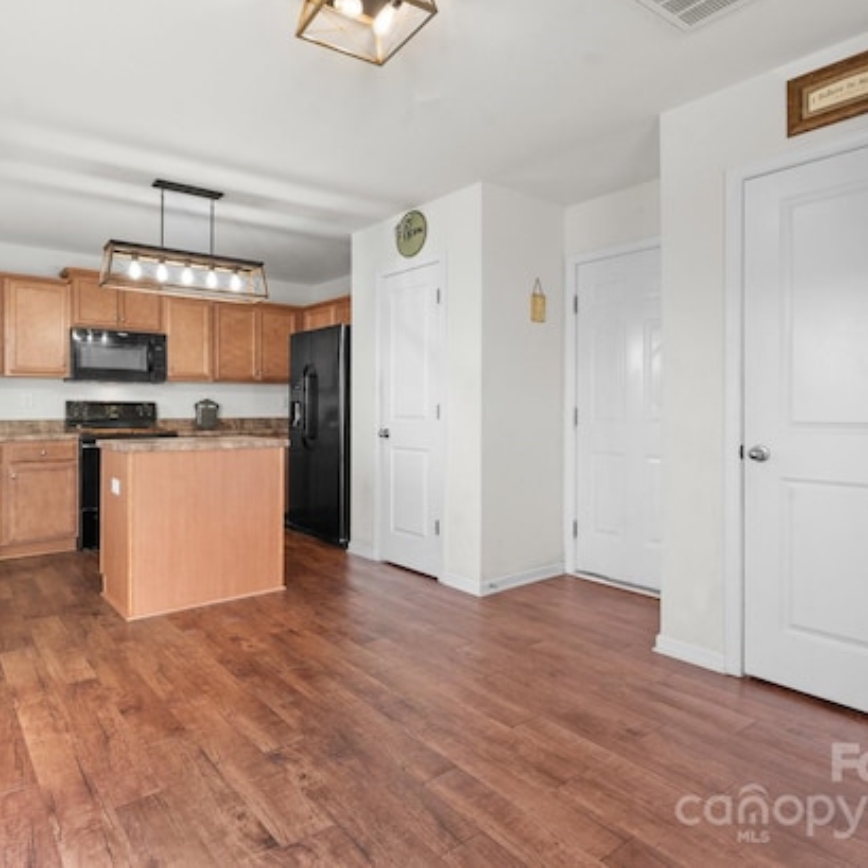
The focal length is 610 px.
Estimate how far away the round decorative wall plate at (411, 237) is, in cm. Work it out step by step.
Edge pixels: (411, 210), (411, 258)
Actual span ≈ 33.3 cm
Apparent span = 258 - 210 = 48 px
Distance = focal length * actual span / apparent span = 610 * 33.3 / 48 = 423.2 cm
